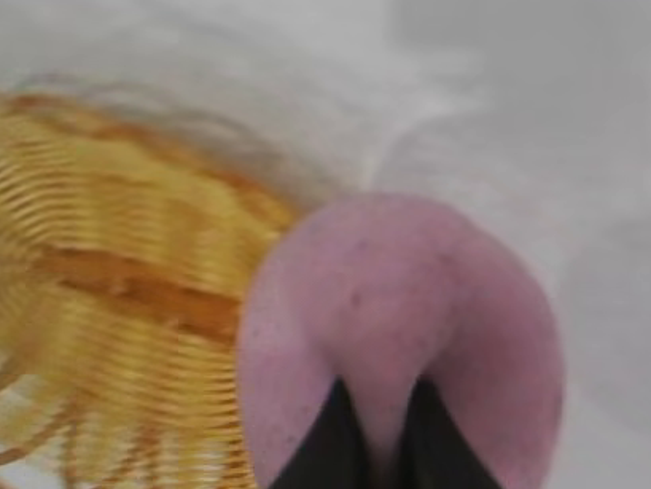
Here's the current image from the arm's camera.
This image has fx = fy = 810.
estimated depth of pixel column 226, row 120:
10 inches
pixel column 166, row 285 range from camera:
10 inches
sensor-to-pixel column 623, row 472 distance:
9 inches
